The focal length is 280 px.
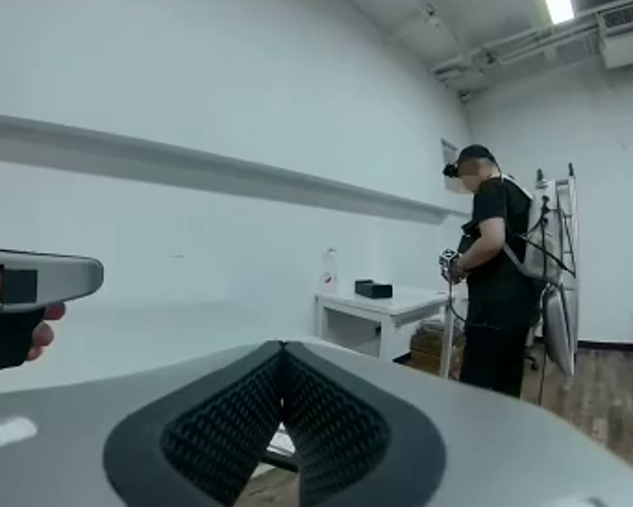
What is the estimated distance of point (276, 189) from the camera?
5.049 ft

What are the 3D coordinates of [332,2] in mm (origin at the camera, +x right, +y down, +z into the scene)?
(166, -1909, 1652)

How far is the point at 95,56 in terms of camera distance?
0.787 meters

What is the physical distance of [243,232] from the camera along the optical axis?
1.415 m

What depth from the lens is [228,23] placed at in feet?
3.788

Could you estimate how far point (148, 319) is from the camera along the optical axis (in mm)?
950

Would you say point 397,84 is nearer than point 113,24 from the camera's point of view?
No

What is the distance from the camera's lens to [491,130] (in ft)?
9.612

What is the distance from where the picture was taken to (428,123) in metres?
2.459

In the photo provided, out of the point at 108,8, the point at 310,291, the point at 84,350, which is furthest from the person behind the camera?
the point at 310,291

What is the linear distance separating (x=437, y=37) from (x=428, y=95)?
578 mm

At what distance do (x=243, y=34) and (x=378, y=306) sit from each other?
1.626 m

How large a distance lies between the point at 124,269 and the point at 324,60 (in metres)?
1.719

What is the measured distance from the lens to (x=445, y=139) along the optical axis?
2679 millimetres

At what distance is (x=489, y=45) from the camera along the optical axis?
6.491 ft

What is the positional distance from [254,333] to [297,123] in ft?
3.730

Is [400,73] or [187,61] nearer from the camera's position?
[187,61]

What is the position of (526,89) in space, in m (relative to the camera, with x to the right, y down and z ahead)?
(2.498, -1.785, 2.532)

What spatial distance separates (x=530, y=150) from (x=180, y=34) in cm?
347.4

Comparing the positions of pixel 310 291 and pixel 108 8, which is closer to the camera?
pixel 108 8

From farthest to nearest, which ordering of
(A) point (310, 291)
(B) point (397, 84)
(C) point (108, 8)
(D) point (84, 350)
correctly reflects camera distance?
(B) point (397, 84)
(A) point (310, 291)
(C) point (108, 8)
(D) point (84, 350)

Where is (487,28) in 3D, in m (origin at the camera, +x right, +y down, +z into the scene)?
(1.764, -2.124, 2.026)

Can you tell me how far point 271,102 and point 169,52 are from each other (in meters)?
0.579
